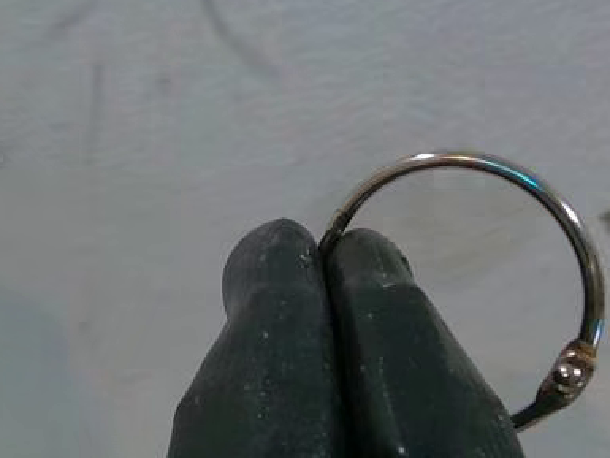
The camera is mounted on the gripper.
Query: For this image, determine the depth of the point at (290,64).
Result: 0.230m
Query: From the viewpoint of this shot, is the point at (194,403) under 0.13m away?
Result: yes
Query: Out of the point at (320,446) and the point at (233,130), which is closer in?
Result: the point at (320,446)
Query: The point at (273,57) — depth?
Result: 0.232m
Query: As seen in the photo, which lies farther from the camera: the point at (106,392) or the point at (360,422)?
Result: the point at (106,392)
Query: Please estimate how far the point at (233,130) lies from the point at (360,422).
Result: 0.195m
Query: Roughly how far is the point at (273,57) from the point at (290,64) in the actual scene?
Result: 0.007m
